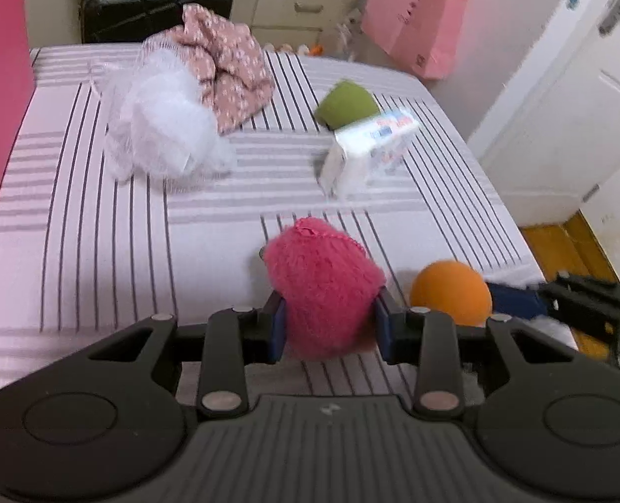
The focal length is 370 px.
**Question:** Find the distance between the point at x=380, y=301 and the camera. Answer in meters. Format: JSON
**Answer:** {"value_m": 0.136}

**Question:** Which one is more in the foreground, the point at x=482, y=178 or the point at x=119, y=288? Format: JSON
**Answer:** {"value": "point at x=119, y=288"}

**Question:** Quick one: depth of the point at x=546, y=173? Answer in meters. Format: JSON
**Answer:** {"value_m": 1.012}

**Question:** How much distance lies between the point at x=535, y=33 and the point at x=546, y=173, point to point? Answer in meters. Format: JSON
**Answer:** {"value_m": 0.604}

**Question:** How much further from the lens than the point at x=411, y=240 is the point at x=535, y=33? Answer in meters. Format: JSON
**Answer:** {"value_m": 0.294}

